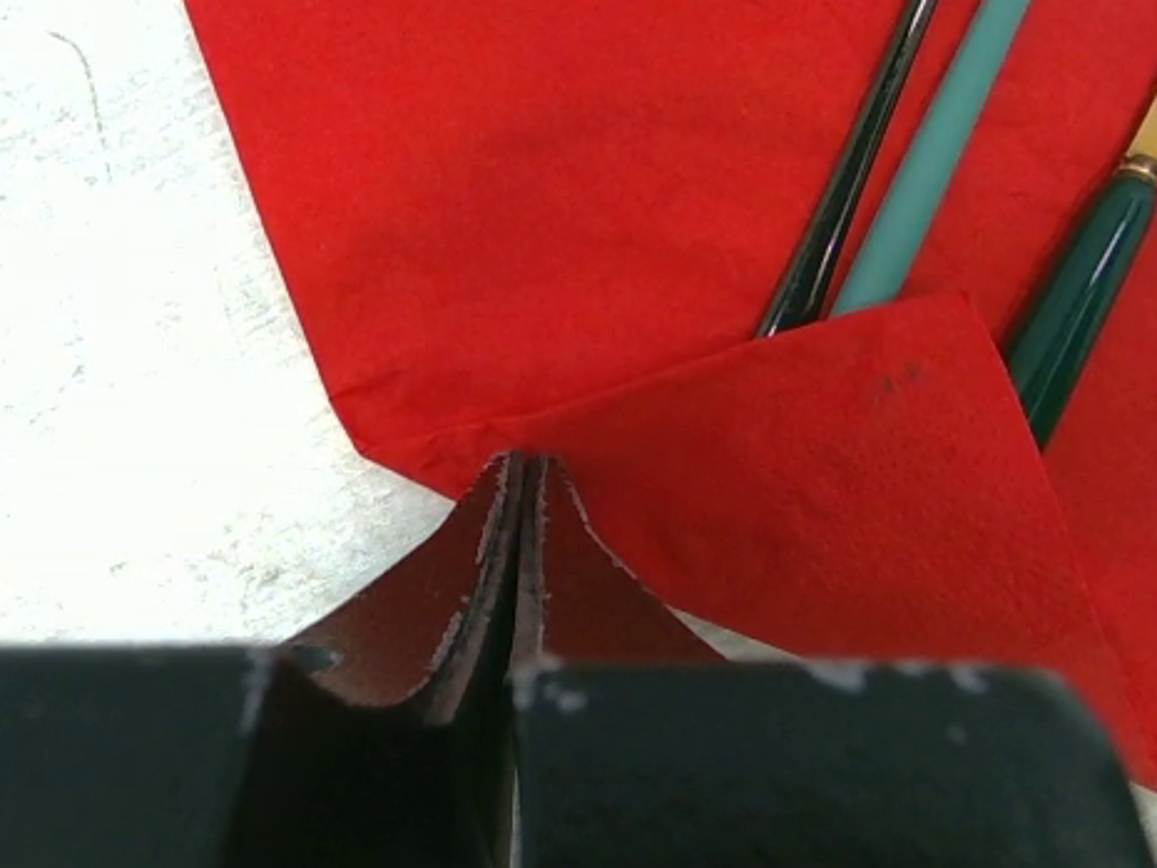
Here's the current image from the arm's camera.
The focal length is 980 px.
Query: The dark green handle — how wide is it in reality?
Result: 0.4 in
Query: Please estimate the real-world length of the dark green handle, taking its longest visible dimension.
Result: 1.7 in
